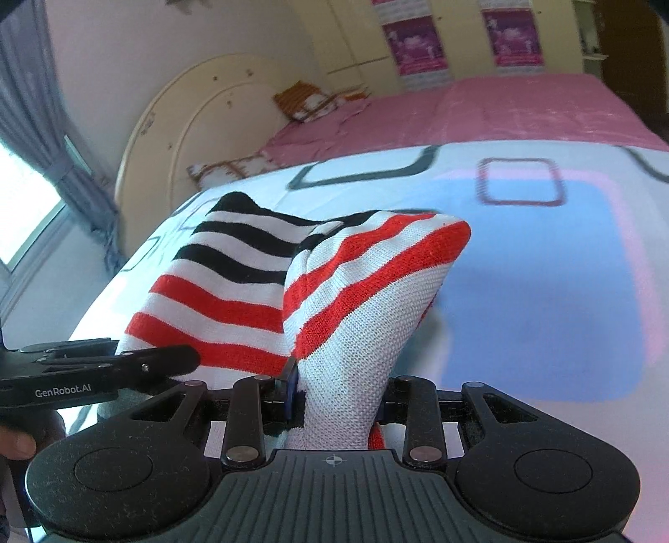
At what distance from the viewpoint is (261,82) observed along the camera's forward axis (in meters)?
1.547

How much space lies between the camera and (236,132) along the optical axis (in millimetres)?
1420

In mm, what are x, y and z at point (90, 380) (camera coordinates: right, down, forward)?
(-137, 51, 136)

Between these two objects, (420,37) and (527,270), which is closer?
(527,270)

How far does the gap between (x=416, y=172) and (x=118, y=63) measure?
137.3cm

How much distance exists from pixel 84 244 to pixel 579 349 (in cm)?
129.5

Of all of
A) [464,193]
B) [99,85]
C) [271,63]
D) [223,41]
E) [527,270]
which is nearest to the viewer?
[527,270]

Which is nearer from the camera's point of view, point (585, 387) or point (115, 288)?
point (585, 387)

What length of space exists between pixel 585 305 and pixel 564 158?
0.268 meters

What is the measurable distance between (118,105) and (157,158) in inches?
12.58

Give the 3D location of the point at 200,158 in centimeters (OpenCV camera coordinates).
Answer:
(-58.7, -60.0, 124.5)

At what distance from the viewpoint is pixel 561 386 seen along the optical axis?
163 mm

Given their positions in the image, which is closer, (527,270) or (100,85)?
(527,270)

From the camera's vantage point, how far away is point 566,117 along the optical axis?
821 millimetres

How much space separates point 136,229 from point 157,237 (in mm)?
532

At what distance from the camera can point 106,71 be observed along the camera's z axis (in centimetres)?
80.5

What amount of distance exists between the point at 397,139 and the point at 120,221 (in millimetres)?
1144

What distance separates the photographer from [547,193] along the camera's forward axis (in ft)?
0.949

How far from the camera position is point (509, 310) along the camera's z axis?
8.57 inches

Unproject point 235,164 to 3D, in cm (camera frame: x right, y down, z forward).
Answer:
(-41.6, -55.6, 126.2)

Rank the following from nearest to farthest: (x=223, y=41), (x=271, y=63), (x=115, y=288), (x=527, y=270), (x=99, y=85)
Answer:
(x=527, y=270) < (x=115, y=288) < (x=99, y=85) < (x=223, y=41) < (x=271, y=63)

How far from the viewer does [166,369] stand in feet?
0.578

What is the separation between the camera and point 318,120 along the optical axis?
1.681 m
